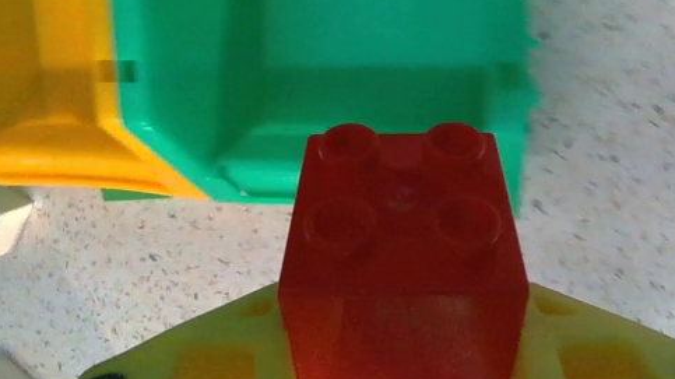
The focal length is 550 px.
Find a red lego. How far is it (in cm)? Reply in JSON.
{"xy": [404, 280], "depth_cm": 7.1}
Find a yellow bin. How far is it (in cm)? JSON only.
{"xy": [35, 108], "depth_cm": 25.4}
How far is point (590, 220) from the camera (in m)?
0.218
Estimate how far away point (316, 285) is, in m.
0.070
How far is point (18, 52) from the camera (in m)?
0.247
